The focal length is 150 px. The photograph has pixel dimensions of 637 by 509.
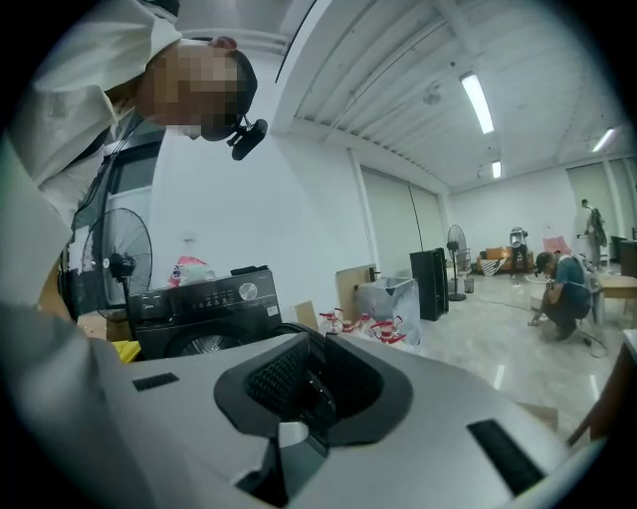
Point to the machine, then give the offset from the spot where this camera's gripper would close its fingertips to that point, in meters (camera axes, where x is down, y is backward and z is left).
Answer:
(204, 312), offset (0.140, -0.338, 0.402)

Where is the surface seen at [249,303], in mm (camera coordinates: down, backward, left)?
(170, -524, 264)

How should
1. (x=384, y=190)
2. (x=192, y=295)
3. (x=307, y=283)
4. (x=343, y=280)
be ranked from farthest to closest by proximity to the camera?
(x=384, y=190) → (x=343, y=280) → (x=307, y=283) → (x=192, y=295)

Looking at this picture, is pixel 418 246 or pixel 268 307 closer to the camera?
pixel 268 307

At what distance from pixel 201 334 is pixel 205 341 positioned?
1.27 inches

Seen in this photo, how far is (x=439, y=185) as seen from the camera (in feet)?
12.41

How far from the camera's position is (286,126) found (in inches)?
54.73

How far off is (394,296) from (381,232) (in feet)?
4.83

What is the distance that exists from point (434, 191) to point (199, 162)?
5465 mm

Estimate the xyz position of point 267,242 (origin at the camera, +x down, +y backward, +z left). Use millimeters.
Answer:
(-150, -1371, 494)

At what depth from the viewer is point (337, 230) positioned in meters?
1.76

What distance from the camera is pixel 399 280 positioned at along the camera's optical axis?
166.6 cm

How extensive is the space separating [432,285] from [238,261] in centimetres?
249.2

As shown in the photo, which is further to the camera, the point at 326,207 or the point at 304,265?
the point at 326,207

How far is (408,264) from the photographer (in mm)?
2815

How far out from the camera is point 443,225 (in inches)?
159.13

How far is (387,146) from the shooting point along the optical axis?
7.494 ft

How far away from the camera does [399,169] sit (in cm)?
275.0
